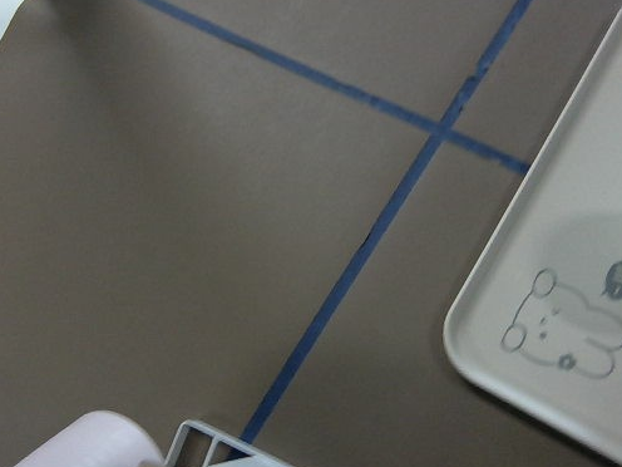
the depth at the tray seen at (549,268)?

37.7 centimetres

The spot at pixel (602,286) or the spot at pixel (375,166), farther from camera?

The spot at pixel (375,166)

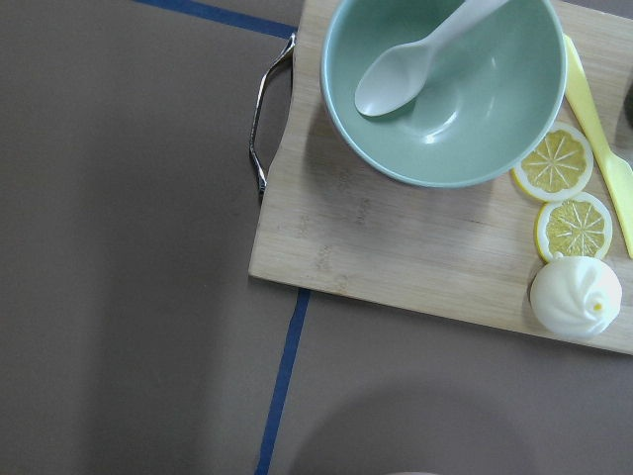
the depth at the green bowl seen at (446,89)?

30.7 centimetres

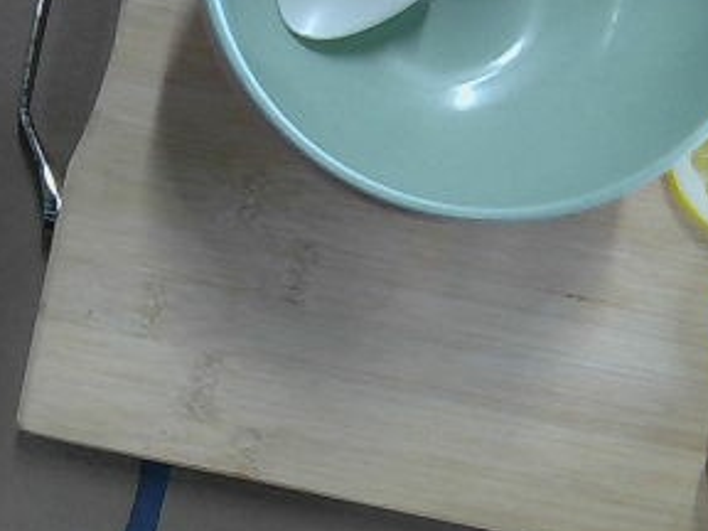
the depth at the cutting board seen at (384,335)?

34.0 centimetres

